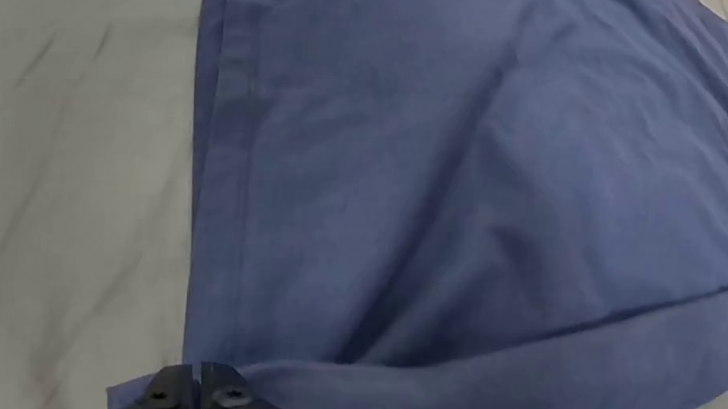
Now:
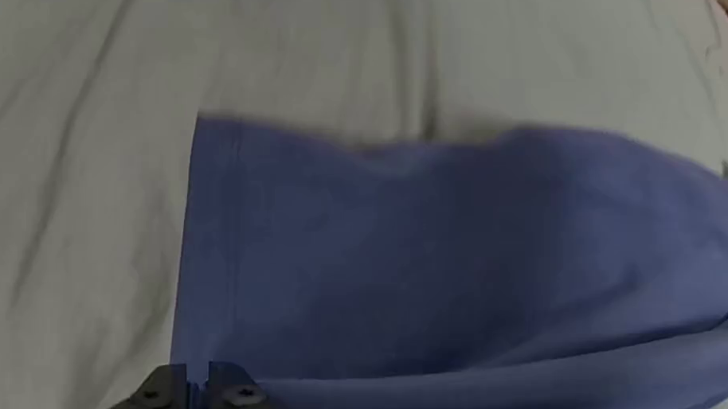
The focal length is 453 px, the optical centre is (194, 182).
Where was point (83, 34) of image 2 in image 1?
[86, 37]
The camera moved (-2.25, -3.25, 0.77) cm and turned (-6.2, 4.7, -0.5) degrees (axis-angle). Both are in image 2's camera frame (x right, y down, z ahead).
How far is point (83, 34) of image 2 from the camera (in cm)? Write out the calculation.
Same point in image 1: (86, 37)
Lens distortion: too large to triangulate
Depth by eye: about 22.2 cm
